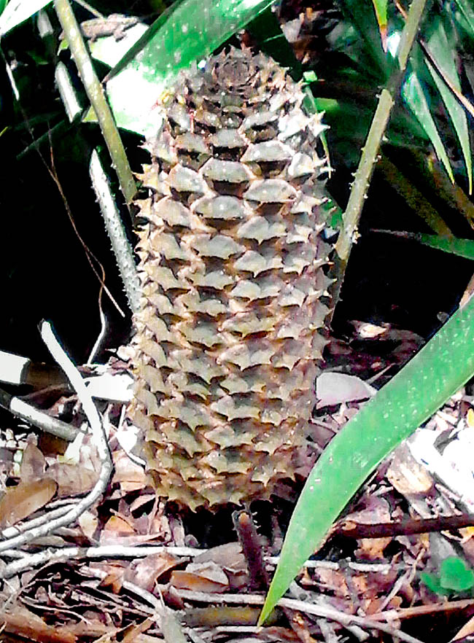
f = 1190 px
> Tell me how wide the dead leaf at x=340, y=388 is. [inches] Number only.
1.2
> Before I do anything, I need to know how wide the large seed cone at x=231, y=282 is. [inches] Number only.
5.6
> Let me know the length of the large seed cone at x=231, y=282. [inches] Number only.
14.0
